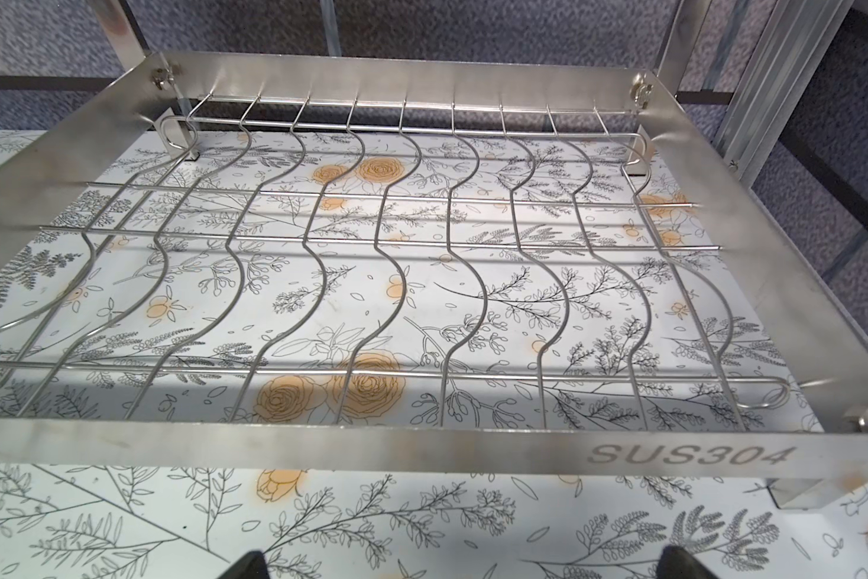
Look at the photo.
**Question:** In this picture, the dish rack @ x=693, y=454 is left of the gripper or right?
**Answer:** right

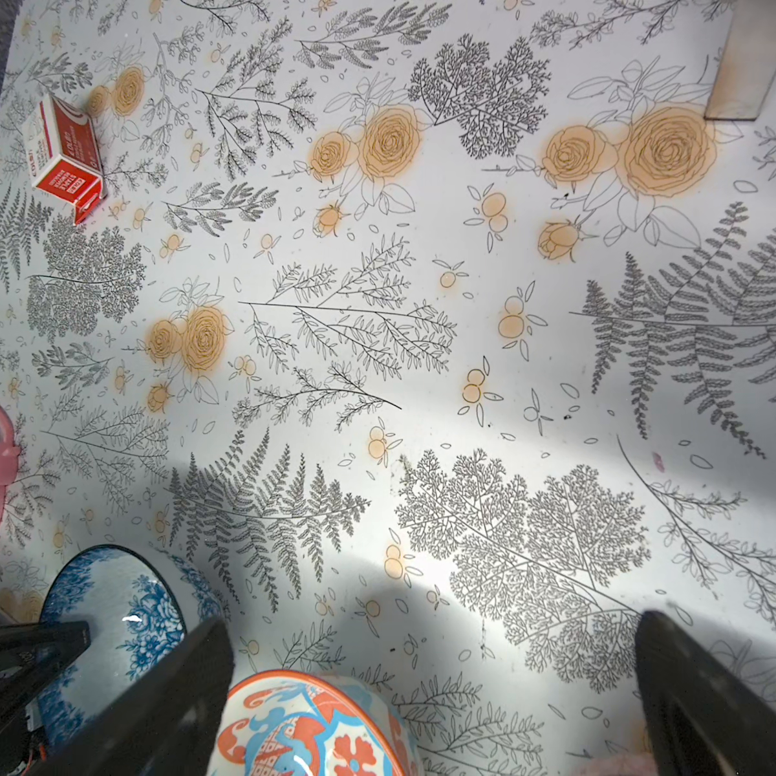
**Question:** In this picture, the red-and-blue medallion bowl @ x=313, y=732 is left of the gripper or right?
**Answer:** left

